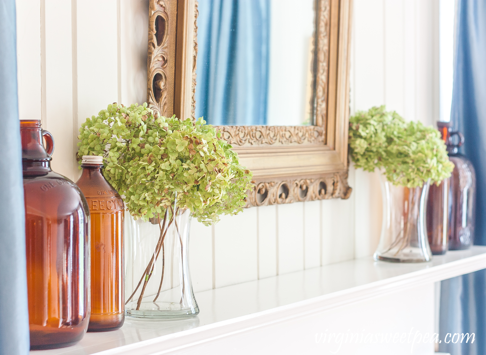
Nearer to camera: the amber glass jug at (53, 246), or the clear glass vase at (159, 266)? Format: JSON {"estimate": "amber glass jug"}
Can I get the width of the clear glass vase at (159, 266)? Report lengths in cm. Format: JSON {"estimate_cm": 8.3}
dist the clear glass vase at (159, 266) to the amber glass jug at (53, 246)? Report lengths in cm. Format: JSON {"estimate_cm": 17.8}
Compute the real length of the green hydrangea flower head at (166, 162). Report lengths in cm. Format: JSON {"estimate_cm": 22.9}
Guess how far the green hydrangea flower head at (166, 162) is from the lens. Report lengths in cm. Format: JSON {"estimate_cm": 93.9}
